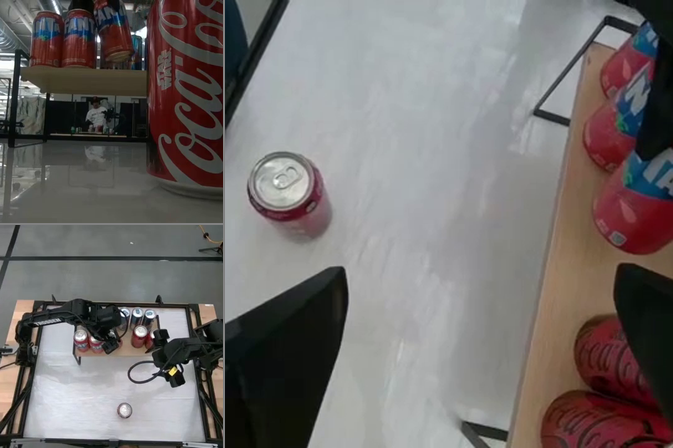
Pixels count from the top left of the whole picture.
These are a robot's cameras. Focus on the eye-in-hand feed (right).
By how much should the gripper move forward to bring its tips level with the red Fanta can at pixel <668, 181>? I need it in mm.
142 millimetres
Left or right of the claw is the red Fanta can at pixel <668, 181>?
right
